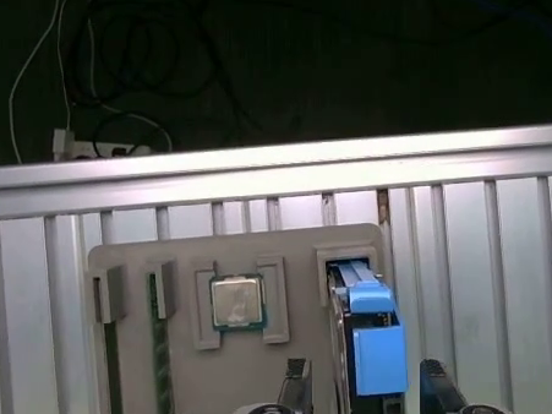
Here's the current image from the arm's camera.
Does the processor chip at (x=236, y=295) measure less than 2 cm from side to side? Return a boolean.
False
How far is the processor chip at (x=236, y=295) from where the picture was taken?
Approximately 12.8 in.
